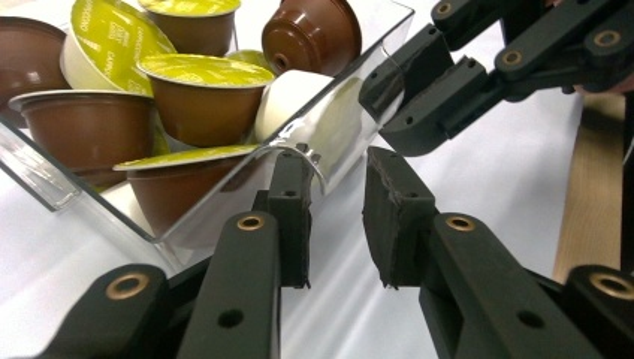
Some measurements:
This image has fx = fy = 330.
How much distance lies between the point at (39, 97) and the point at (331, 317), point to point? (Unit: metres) 0.145 metres
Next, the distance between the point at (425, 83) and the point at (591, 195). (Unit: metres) 0.169 metres
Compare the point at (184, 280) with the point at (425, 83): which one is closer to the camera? the point at (184, 280)
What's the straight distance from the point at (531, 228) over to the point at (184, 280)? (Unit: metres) 0.203 metres
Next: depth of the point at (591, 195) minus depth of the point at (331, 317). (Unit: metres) 0.060 metres
